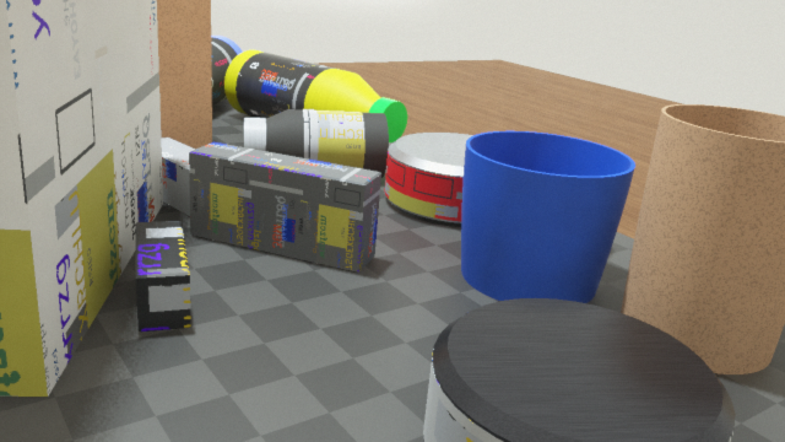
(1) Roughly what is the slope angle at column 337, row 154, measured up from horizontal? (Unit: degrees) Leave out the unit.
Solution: 89
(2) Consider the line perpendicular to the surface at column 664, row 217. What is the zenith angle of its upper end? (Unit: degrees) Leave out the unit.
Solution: 90
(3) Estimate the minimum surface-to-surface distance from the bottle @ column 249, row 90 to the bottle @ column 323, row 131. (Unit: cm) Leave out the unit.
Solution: 1.4
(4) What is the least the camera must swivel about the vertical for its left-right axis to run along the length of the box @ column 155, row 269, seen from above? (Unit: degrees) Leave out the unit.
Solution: 71
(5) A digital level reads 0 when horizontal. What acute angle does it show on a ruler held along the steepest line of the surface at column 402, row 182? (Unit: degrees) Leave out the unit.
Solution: 90
